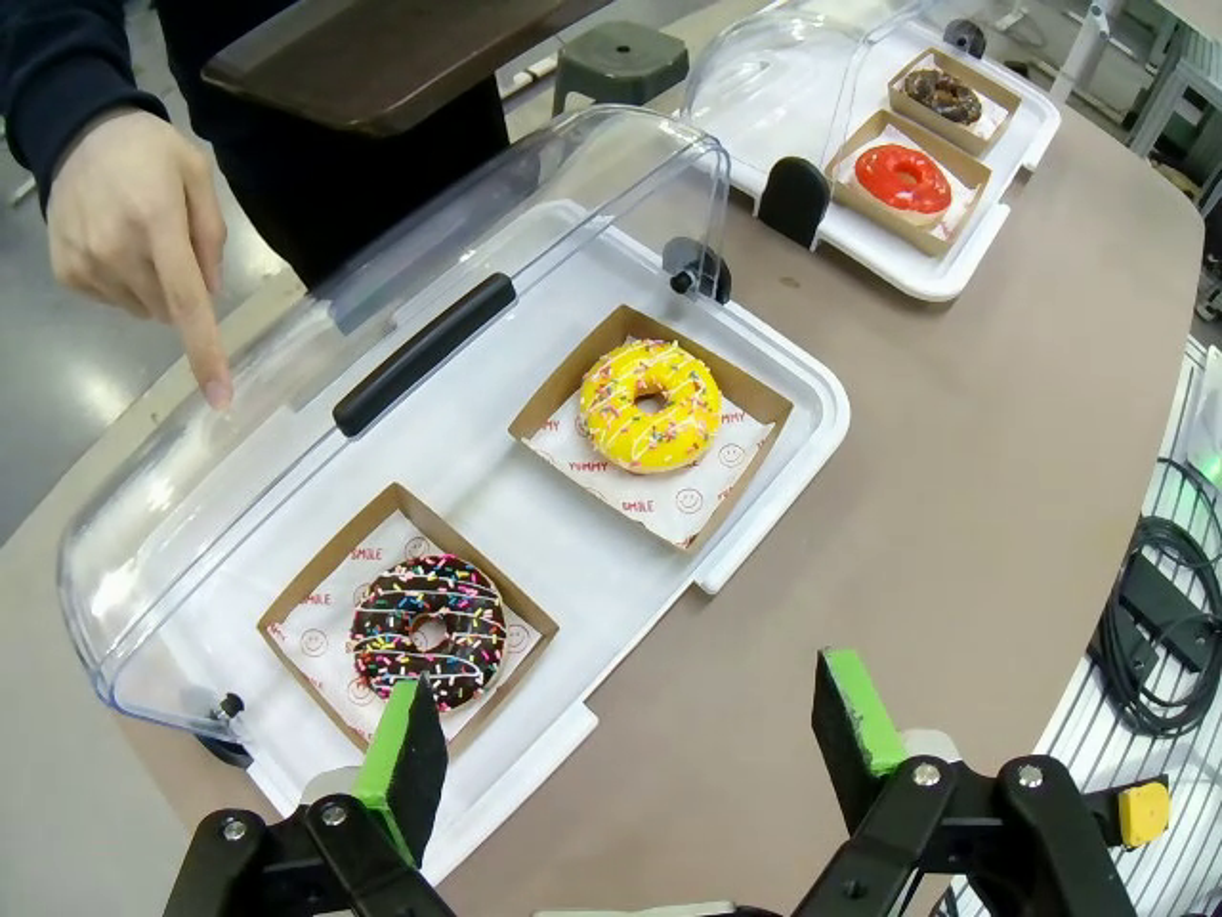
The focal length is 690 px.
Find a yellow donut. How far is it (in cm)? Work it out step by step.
Position in the image: (646, 444)
Edges: (581, 406), (720, 406)
Size in the image = 720 - 581 = 139 px
Real size ≈ 9.1 cm
Distance = focal length * real size / size in the image = 690 * 9.1 / 139 = 45.2 cm
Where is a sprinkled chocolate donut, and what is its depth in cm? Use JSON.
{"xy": [447, 591], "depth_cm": 38.4}
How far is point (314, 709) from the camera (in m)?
0.381
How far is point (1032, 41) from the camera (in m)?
2.256
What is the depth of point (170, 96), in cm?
216.6
